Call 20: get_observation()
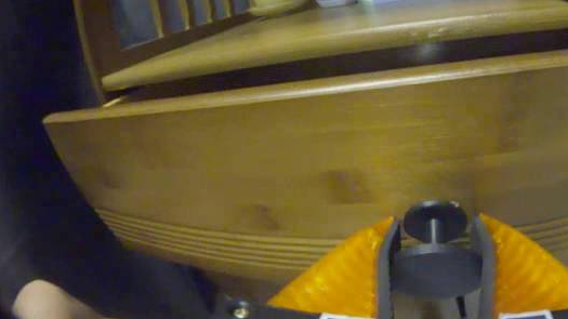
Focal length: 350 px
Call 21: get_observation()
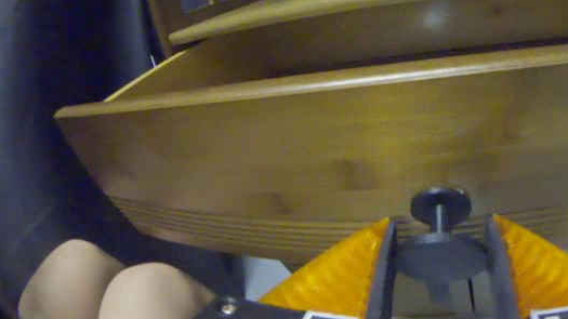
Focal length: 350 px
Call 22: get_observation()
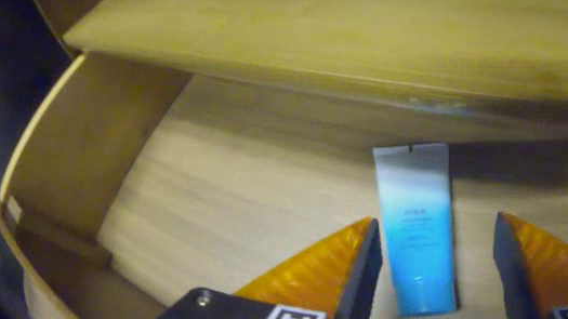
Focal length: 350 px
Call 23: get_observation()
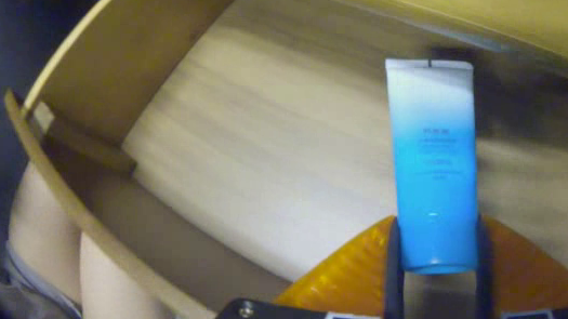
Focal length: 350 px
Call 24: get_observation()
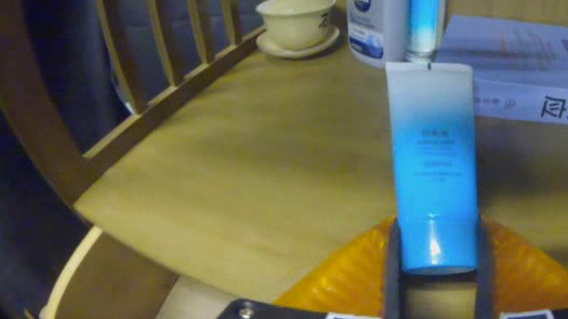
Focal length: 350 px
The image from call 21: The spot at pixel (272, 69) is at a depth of 0.478 m.
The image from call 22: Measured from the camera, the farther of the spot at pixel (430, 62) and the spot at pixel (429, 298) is the spot at pixel (429, 298).
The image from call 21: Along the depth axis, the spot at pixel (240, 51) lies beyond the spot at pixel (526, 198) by 0.284 m.
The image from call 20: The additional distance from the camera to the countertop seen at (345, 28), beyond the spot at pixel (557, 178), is 0.087 m.
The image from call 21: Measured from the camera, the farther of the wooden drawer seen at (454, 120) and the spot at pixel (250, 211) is the spot at pixel (250, 211).
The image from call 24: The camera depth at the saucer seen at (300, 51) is 0.339 m.
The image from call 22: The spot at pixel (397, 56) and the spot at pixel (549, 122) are 0.057 m apart.
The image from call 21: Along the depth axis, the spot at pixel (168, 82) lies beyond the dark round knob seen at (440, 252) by 0.186 m.
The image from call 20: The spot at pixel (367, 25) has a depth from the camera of 0.192 m.
